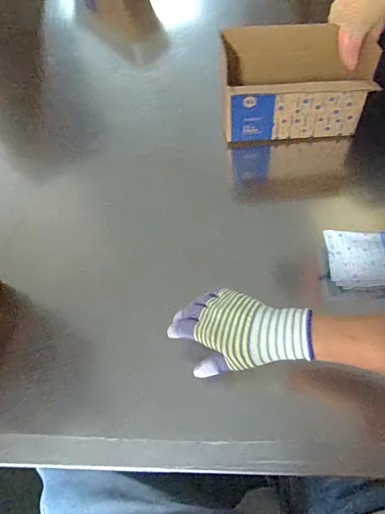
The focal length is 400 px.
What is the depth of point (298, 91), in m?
0.654
